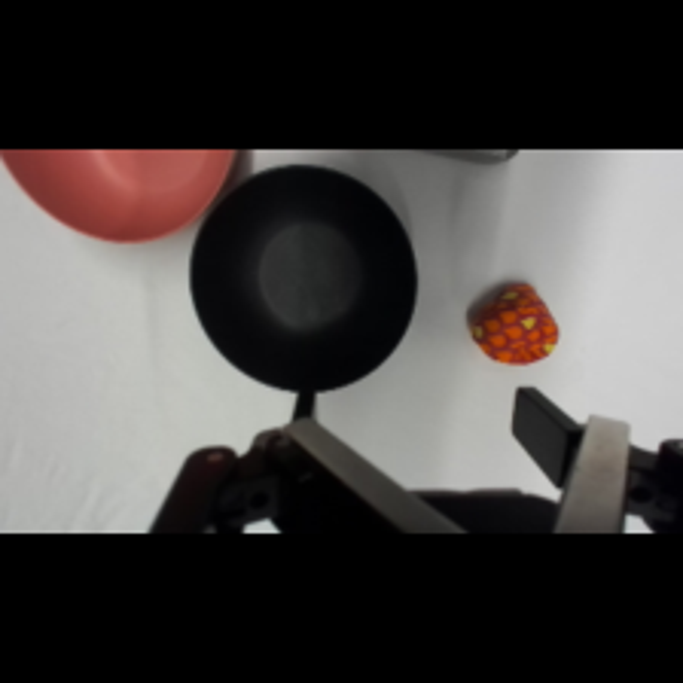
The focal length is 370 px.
Operator: How much distance separates the camera from the pinkish-red bowl at x=123, y=190, in cm?
Robot: 32.0
Operator: So is the black bowl at x=303, y=278 further from the camera than 10 centimetres, would you say? Reply YES or NO.
Robot: YES
Operator: At what distance from the camera does the red ball at x=513, y=324 appear, in cm?
Robot: 29.3
Operator: Which has the larger depth value, pixel x=285, y=349 or pixel x=96, y=483?
Robot: pixel x=96, y=483
Operator: I'd like the distance from the camera to pixel x=550, y=288. I need it in cm.
Robot: 33.8
